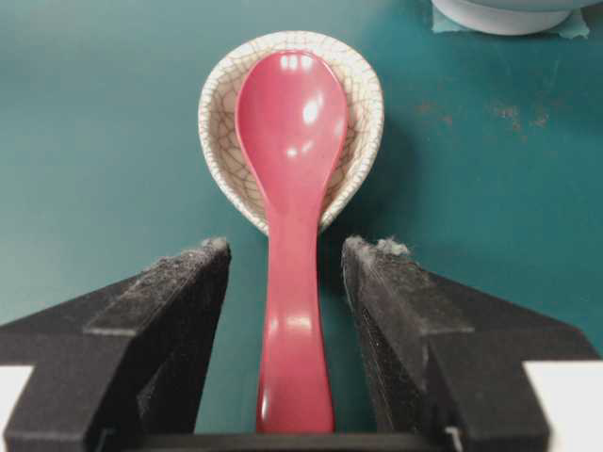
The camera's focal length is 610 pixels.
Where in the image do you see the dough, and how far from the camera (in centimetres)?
not in this picture
